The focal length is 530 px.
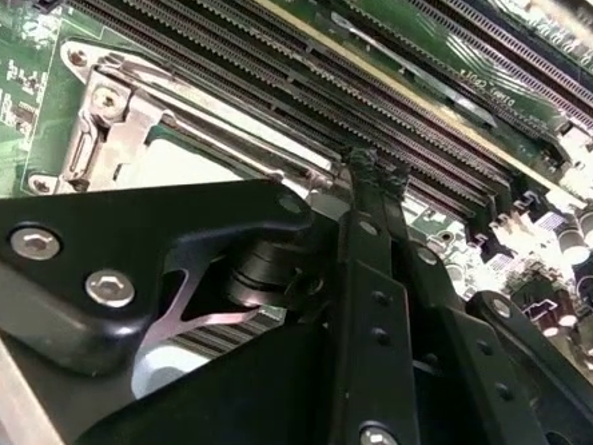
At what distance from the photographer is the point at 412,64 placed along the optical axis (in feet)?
0.449

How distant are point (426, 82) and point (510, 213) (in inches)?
1.80

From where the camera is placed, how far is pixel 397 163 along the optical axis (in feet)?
0.513

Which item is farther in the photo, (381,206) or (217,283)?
(381,206)

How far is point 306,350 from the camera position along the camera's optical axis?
0.082 m

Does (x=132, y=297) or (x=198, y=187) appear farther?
(x=198, y=187)

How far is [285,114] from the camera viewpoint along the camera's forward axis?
0.498 ft

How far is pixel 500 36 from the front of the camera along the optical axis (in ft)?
0.392

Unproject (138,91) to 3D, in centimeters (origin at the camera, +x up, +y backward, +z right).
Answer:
(3.7, -15.1, -4.4)

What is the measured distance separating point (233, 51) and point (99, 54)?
0.126ft

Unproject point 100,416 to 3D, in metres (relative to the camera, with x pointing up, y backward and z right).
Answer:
(-0.025, -0.069, -0.025)

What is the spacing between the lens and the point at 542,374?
0.098 metres

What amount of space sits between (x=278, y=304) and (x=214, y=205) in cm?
2.6

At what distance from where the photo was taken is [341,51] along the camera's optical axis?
0.432 feet

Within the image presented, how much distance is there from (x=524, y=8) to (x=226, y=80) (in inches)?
3.09

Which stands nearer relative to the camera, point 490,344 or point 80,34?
point 490,344

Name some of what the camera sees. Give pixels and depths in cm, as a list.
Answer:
- cover (166, 106): 15.3 cm

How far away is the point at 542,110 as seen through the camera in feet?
0.466
